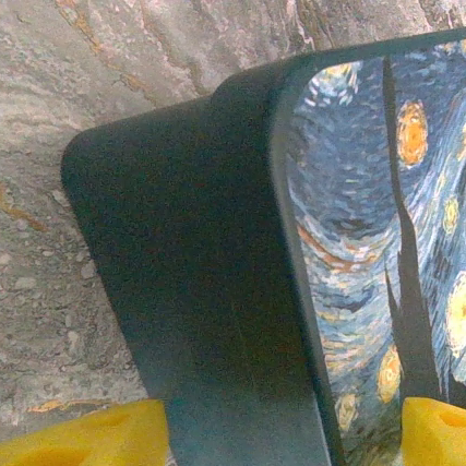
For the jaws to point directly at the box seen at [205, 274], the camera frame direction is up.
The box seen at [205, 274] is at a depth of 7.5 cm.
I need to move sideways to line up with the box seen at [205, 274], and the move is 1.3 cm left.
